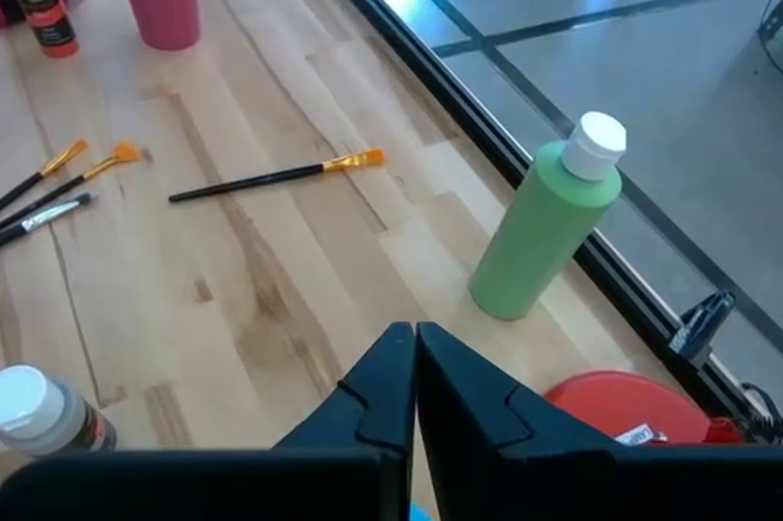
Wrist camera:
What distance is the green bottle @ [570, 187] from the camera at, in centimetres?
26.7 cm
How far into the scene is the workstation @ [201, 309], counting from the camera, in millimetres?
351 mm
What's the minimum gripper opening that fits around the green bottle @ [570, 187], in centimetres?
4.7 cm
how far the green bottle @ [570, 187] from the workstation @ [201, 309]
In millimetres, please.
250 mm
